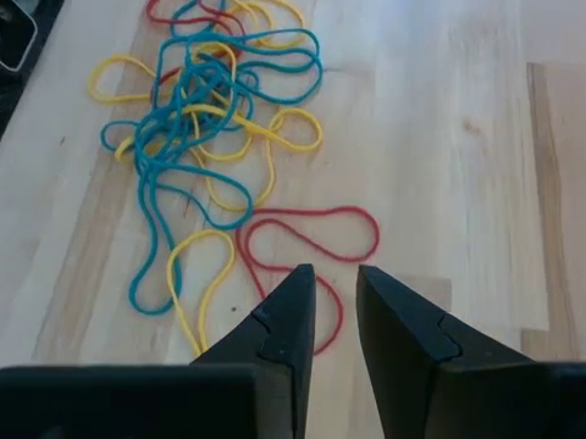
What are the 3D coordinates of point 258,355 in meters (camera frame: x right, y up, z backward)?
(-0.005, -0.021, -0.061)

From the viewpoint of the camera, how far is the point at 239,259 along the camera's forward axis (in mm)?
208

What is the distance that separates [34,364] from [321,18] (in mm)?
260

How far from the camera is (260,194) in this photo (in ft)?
0.72

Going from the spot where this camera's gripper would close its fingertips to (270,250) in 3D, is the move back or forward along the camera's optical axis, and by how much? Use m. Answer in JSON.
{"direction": "forward", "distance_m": 0.099}

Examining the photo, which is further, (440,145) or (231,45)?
(231,45)

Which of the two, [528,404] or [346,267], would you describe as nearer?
[528,404]

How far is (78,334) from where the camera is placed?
205 millimetres

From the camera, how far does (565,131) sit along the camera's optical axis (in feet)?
0.69

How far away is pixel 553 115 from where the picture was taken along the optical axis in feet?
0.71

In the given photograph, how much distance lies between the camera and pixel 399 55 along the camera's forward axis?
0.796ft

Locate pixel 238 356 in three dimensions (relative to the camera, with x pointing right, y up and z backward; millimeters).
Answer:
(-8, -21, -61)

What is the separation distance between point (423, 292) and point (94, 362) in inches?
6.47

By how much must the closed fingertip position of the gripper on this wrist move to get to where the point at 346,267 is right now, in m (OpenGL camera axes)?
(0.013, -0.006, -0.091)

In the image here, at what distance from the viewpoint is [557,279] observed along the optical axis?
0.608 ft

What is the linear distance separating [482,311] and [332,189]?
96 mm

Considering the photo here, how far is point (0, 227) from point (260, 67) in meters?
0.18

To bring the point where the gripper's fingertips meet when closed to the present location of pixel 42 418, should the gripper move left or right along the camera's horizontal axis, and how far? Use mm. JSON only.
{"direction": "left", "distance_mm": 36}

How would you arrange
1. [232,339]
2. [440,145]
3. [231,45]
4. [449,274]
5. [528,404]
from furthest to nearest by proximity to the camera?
[231,45] > [440,145] > [449,274] > [232,339] > [528,404]

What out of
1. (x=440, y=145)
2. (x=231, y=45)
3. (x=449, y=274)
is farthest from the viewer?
(x=231, y=45)

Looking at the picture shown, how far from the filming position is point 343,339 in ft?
0.61

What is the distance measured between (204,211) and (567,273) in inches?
7.30

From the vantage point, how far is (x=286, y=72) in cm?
24.7

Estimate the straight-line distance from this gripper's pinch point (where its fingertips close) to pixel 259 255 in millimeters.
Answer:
103

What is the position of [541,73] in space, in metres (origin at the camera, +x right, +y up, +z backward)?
(0.145, 0.085, -0.226)

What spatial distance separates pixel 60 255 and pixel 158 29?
0.533 feet

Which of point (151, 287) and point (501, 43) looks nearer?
point (151, 287)
